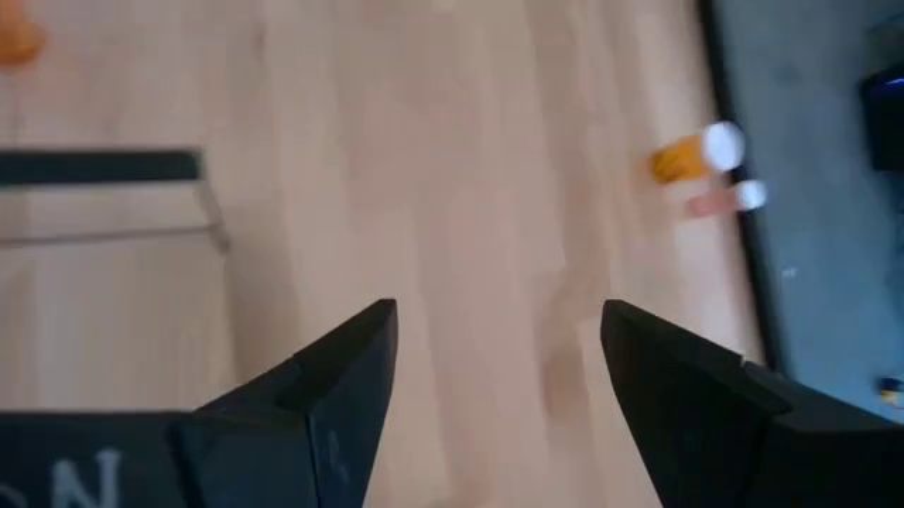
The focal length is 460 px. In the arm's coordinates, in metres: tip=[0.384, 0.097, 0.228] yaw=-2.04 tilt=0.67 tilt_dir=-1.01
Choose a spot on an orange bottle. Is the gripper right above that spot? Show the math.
Orange bottle: pixel (23, 47)
Going straight down, the gripper lands at: (339, 342)
Offset right in the picture ≈ -0.196 m
Offset up in the picture ≈ 0.168 m
Picture right, in the arm's axes = (cos(yaw), sin(yaw)) = (cos(-2.04), sin(-2.04)) = (-0.452, -0.892)
Picture up, in the arm's axes = (-sin(yaw), cos(yaw)) = (0.892, -0.452)
Move = offset right · picture right + offset up · picture up = -0.196 · (-0.452, -0.892) + 0.168 · (0.892, -0.452) = (0.238, 0.099) m
Target = tip + move = (0.384, 0.097) + (0.238, 0.099) = (0.622, 0.196) m
Length of the move = √(0.238² + 0.099²) = 0.258 m
Lined up (within 0.02 m)? 0.258 ≥ 0.02, so no
